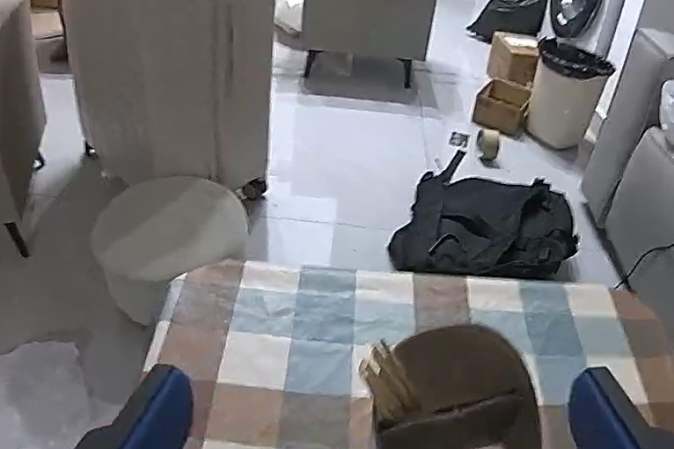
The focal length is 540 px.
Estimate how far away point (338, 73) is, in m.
1.84
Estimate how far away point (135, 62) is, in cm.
84.4
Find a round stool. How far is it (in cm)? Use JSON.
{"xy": [166, 227], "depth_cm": 86.4}
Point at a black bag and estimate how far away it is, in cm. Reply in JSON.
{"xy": [479, 227], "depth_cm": 114.4}
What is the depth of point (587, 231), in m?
1.29
